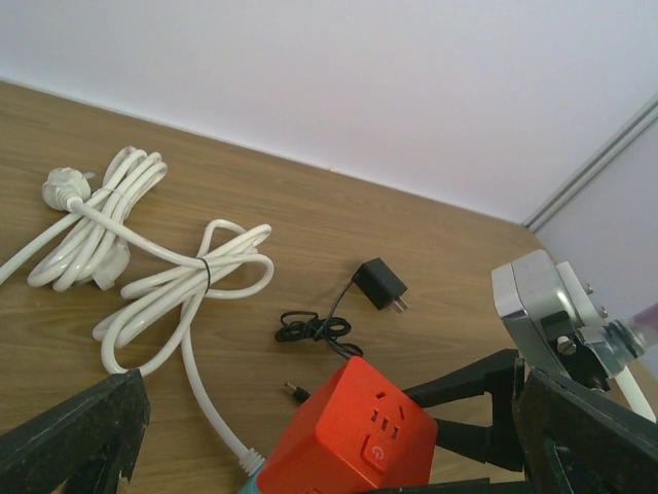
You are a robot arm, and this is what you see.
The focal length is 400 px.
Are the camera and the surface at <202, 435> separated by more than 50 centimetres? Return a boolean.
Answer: false
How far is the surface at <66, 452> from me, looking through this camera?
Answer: 6.8 centimetres
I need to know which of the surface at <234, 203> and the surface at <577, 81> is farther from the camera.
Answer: the surface at <577, 81>
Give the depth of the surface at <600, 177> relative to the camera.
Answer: 80.4 centimetres
